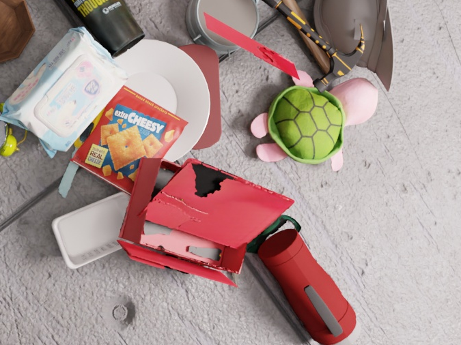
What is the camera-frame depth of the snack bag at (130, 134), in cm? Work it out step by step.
Opposite edges: (131, 89), (63, 197)
Physical size parallel to the image plane ~ 19.8 cm
Size in pixels = sqrt((131 - 63)**2 + (197 - 89)**2) = 128 px
Focal length ~ 630 px
Distance from the camera = focal length * physical size / size in pixels = 630 * 19.8 / 128 = 97.5 cm
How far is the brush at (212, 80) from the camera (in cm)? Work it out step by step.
Opposite edges: (196, 44), (210, 147)
Physical size parallel to the image plane ~ 17.3 cm
Size in pixels = sqrt((210 - 196)**2 + (147 - 44)**2) = 104 px
Distance from the camera = focal length * physical size / size in pixels = 630 * 17.3 / 104 = 104.8 cm
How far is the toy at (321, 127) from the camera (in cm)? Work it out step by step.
Opposite edges: (252, 119), (369, 119)
Physical size parallel to the image plane ~ 20.2 cm
Size in pixels = 369 - 252 = 117 px
Distance from the camera = focal length * physical size / size in pixels = 630 * 20.2 / 117 = 108.8 cm
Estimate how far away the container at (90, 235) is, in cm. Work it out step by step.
Opposite edges: (52, 229), (129, 197)
Physical size parallel to the image plane ~ 13.0 cm
Size in pixels = sqrt((129 - 52)**2 + (229 - 197)**2) = 83 px
Distance from the camera = focal length * physical size / size in pixels = 630 * 13.0 / 83 = 98.7 cm
